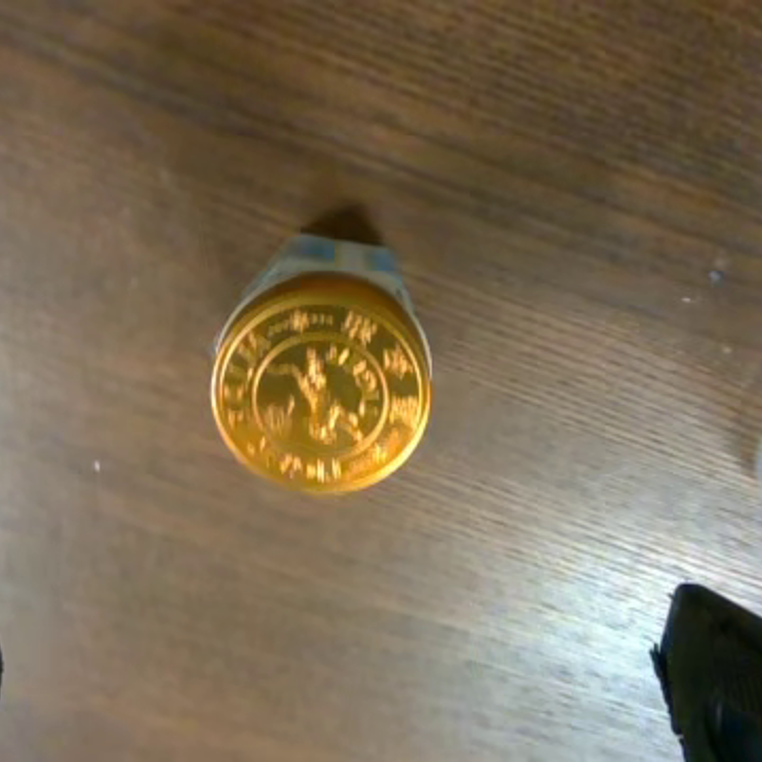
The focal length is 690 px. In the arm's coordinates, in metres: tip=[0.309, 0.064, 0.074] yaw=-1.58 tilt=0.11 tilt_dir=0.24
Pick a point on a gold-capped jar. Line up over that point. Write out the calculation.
Gold-capped jar: pixel (322, 390)
Going straight down, the gripper lands at: (337, 500)
Gap right in the picture ≈ -0.002 m
Gap up in the picture ≈ 0.022 m
Picture right, in the arm's axes = (cos(yaw), sin(yaw)) = (cos(-1.58), sin(-1.58)) = (-0.009, -1.000)
Picture up, in the arm's axes = (-sin(yaw), cos(yaw)) = (1.000, -0.009)
Move = gap right × picture right + gap up × picture up = -0.002 × (-0.009, -1.000) + 0.022 × (1.000, -0.009) = (0.022, 0.002) m
Goal = tip + move = (0.309, 0.064) + (0.022, 0.002) = (0.331, 0.066) m
Length of the move = √(0.022² + 0.002²) = 0.022 m
Lined up already (within 0.02 m)? 0.022 ≥ 0.02, so no
